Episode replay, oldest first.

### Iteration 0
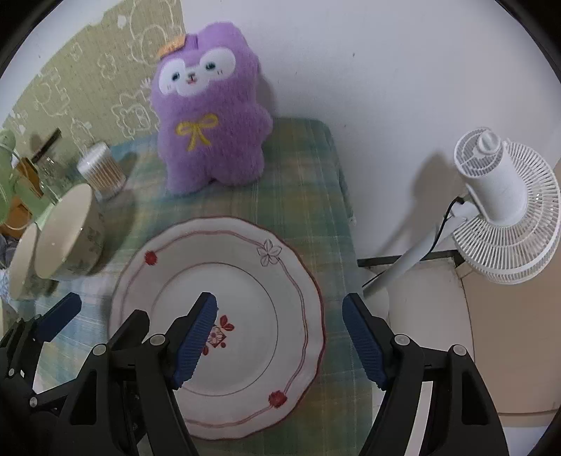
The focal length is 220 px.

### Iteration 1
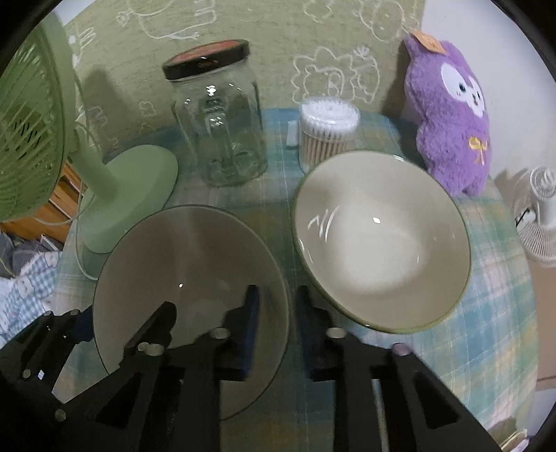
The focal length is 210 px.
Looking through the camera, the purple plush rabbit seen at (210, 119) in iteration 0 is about 7.2 in away.
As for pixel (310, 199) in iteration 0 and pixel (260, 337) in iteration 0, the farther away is pixel (310, 199) in iteration 0.
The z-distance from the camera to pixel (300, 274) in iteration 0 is 6.0 in.
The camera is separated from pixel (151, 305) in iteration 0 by 6.5 in.
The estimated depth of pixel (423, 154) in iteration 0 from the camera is 14.5 in.
